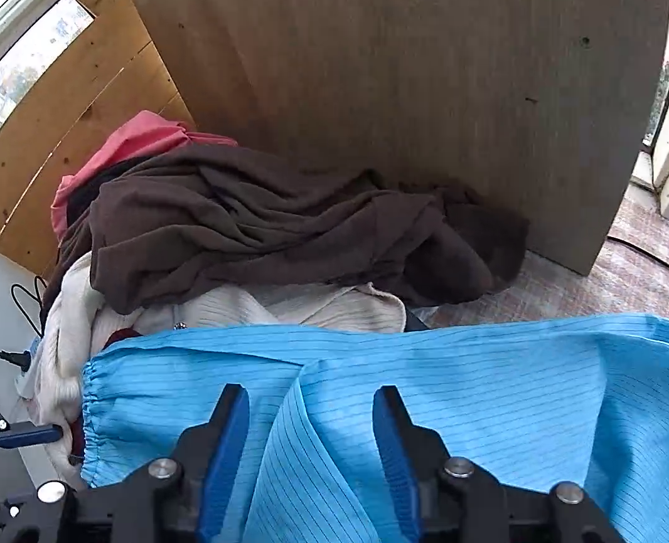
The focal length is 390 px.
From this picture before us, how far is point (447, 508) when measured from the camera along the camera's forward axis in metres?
0.061

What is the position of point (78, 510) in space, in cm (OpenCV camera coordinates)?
(-5.1, 4.8, 5.4)

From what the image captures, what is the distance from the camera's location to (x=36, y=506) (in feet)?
0.158

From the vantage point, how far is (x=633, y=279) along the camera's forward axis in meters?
0.228

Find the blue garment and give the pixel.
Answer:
(528, 397)

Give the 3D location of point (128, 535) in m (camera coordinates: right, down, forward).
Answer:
(-0.034, 0.044, 0.047)

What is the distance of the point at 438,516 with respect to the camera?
60mm

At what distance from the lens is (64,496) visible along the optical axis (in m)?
0.053

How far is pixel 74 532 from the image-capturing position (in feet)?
0.160

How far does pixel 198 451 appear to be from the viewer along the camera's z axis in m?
0.078

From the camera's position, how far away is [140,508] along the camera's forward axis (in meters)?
0.054
